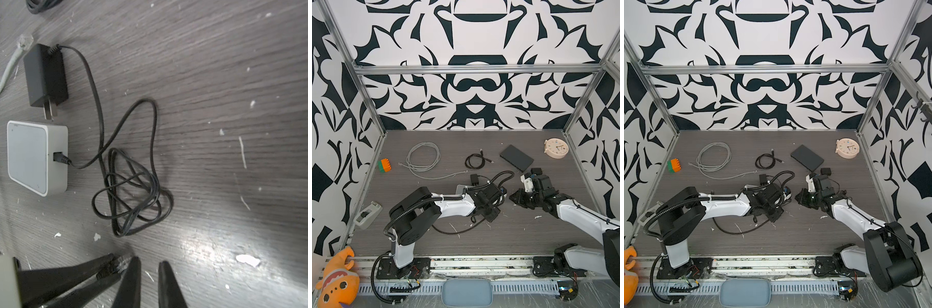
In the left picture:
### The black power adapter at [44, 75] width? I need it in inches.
1.6 in

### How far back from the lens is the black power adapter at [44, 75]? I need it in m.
0.202 m

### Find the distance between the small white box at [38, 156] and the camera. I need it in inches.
8.6 in

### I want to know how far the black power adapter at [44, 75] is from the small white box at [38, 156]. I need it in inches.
3.0 in

